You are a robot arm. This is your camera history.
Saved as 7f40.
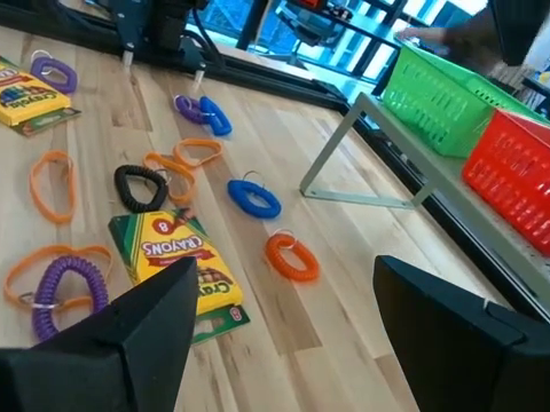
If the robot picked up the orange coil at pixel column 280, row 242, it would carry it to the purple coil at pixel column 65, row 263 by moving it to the left in the frame.
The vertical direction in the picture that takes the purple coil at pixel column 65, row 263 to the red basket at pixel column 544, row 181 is up.
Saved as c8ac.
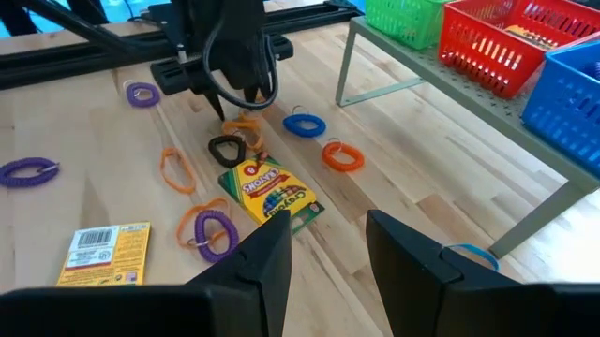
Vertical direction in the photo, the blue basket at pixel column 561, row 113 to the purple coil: down.
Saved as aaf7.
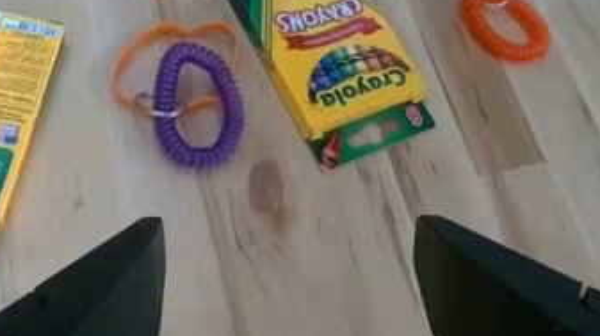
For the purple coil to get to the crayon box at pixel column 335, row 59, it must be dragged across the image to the right.
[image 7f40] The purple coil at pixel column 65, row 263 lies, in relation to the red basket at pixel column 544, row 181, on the left side of it in the image.
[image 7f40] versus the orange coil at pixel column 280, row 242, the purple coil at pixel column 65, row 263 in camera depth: closer
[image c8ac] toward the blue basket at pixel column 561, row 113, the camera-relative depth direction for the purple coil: closer
